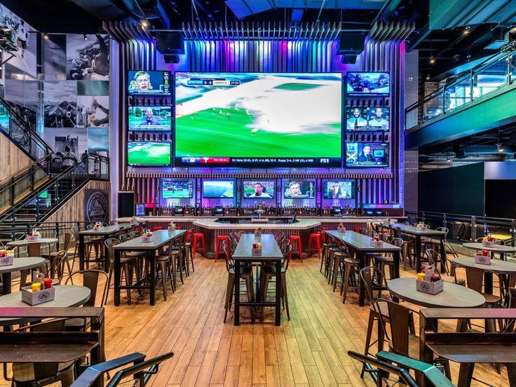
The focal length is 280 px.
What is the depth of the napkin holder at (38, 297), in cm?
236.9
